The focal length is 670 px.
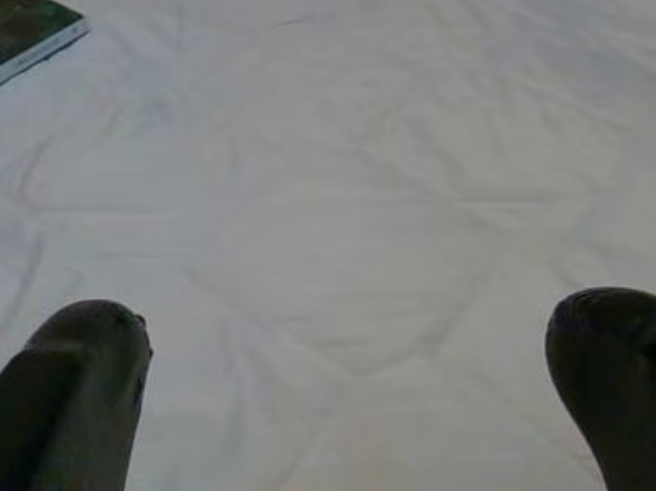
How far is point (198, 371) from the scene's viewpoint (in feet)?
0.875

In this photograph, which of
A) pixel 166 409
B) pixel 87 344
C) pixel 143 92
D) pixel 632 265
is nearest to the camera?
pixel 87 344

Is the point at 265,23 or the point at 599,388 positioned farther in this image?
the point at 265,23

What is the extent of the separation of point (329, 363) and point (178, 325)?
6.6cm

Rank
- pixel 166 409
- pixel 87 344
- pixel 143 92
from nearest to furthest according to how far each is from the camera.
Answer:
pixel 87 344 < pixel 166 409 < pixel 143 92

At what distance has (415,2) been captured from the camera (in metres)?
0.484

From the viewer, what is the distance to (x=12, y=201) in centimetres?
32.3

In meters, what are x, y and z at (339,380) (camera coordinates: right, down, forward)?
(0.004, 0.055, 0.269)

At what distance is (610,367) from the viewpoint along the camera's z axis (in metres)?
0.087

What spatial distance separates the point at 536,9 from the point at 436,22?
7.6cm

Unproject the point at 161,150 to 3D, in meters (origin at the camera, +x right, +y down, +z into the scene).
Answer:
(-0.088, -0.050, 0.356)

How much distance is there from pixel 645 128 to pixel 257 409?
278 mm

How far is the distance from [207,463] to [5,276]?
12.7 centimetres

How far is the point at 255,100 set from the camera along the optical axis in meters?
0.392

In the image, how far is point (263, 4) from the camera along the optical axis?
473 millimetres

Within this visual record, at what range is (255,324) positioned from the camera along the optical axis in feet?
0.927

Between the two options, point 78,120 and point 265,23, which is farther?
point 265,23

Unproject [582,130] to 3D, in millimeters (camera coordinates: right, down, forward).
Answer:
(143, -64, 387)

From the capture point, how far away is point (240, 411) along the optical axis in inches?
10.18

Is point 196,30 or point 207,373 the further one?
point 196,30

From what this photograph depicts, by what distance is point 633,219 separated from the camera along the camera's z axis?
1.113 feet

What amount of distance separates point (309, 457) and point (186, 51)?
0.278 metres

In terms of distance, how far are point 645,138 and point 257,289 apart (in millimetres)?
239
